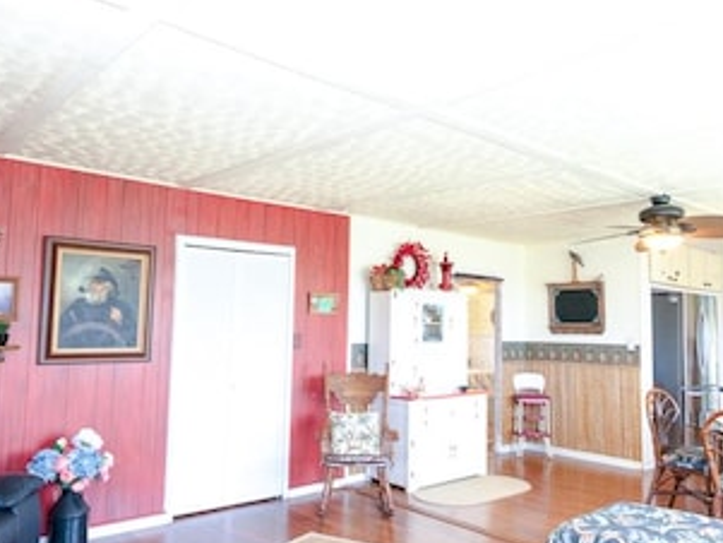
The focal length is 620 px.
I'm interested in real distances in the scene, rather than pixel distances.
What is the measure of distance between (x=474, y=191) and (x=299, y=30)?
8.36 feet

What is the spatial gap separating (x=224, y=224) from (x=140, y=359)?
1.17 metres

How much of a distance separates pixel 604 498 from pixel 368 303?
2598mm

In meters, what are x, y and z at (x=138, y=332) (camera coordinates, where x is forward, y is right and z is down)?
(4.41, -1.54, 0.43)

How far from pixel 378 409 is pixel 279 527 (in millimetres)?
1338

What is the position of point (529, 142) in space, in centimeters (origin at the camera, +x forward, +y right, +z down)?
(327, 90, -68)

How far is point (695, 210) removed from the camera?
4952 millimetres

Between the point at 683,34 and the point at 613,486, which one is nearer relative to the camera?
the point at 683,34

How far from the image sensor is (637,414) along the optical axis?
20.1ft

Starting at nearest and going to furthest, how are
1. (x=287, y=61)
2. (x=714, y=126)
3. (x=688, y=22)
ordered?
(x=688, y=22) < (x=287, y=61) < (x=714, y=126)

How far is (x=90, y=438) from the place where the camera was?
12.7 ft

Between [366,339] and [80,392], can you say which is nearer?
[80,392]

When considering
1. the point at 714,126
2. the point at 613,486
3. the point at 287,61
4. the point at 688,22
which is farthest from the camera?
the point at 613,486

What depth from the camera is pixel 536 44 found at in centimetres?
215

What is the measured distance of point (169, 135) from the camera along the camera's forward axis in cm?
332

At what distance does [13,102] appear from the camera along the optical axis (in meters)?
2.89

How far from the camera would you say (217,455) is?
478 centimetres

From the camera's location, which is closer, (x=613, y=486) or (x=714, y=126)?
(x=714, y=126)

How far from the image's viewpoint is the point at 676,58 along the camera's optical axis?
222 cm

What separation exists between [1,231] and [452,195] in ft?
9.74

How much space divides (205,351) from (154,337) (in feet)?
1.35

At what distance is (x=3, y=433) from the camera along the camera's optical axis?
3.85 meters

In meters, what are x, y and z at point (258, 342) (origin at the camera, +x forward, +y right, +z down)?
(5.03, -0.81, 0.57)
